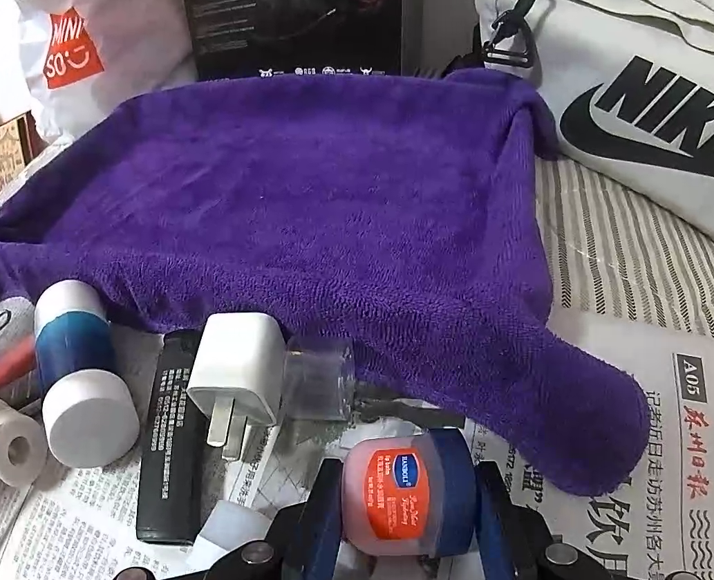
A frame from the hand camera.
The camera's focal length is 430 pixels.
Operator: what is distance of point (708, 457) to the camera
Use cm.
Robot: 10.3 centimeters
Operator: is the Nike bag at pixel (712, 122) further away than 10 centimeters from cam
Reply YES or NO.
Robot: YES
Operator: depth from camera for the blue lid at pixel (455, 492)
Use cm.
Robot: 9.4 centimeters
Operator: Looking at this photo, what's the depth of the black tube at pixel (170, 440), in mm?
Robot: 122 millimeters
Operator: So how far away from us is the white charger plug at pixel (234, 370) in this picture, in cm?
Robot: 12.3 centimeters
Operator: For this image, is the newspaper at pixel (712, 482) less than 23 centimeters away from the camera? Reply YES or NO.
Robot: YES
